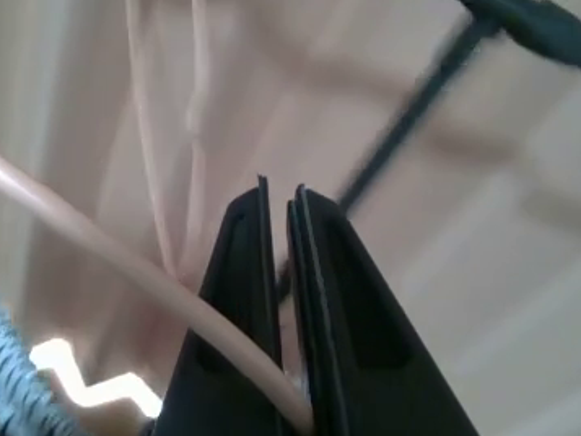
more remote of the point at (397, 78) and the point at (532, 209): The point at (532, 209).
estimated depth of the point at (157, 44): 23.9 in.
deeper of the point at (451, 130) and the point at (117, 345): The point at (117, 345).
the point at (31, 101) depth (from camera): 26.7 in.
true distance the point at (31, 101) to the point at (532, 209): 26.6 in.
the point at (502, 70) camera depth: 23.4 in.
